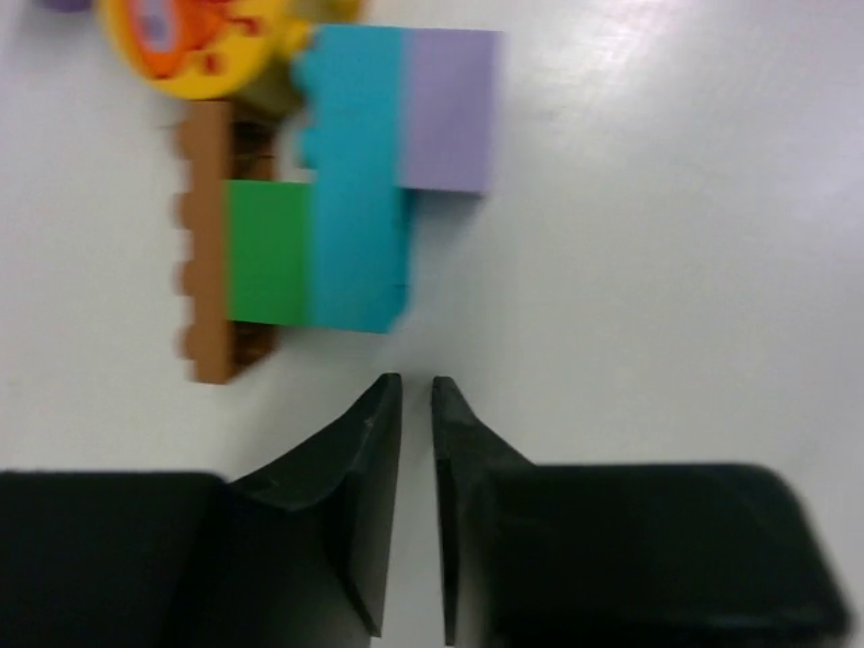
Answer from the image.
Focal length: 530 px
**Grasp planning: width of the green brick @ <267, 212>?
A) 8mm
B) 18mm
C) 4mm
D) 2mm**
B

**I'm about to grab the purple brick @ <446, 149>. How wide is it?
A) 34mm
B) 18mm**
B

**I need the length of the green brick @ <267, 212>.
A) 21mm
B) 46mm
C) 31mm
D) 69mm**
C

**The purple brick @ <446, 149> — how long is it?
A) 60mm
B) 31mm
C) 117mm**
B

